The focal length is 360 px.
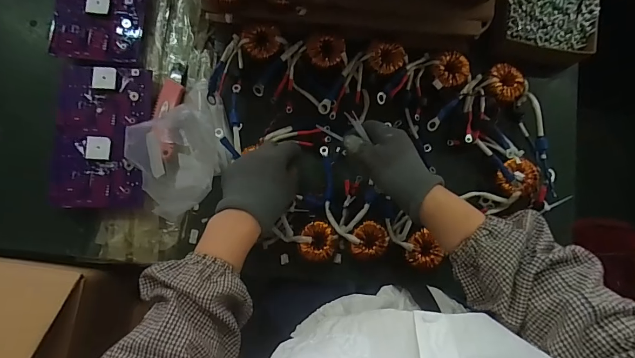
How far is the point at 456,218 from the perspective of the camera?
1.168 ft

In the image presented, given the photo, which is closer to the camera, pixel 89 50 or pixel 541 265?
pixel 541 265

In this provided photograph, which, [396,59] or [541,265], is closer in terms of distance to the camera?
[541,265]

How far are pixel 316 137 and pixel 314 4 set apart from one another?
0.18m

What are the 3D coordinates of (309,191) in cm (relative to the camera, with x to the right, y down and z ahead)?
(-1.2, 1.8, 54.6)

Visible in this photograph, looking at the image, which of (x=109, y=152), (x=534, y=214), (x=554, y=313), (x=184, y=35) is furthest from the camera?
(x=184, y=35)

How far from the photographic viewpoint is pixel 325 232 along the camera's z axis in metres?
0.50

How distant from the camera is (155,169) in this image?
0.48 metres

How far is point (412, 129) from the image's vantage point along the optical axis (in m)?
0.54

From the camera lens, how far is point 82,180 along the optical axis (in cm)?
50.4

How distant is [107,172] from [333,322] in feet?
1.29

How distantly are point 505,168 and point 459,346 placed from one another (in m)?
0.35

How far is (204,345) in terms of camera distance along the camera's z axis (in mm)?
327

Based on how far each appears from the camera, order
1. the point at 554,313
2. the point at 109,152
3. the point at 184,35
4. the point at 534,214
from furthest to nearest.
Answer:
the point at 184,35 > the point at 109,152 > the point at 534,214 > the point at 554,313

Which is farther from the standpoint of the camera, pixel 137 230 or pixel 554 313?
pixel 137 230

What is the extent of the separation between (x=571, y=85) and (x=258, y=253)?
54.5 cm

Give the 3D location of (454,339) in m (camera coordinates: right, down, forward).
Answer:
(0.092, 0.107, 0.243)

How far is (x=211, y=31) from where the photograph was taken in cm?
55.7

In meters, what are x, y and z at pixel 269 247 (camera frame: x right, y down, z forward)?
(-0.069, 0.099, 0.521)

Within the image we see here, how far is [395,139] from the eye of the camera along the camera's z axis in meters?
0.40

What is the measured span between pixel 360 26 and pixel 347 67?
59mm

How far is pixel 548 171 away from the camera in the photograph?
1.666ft

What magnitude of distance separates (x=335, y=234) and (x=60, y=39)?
480 mm
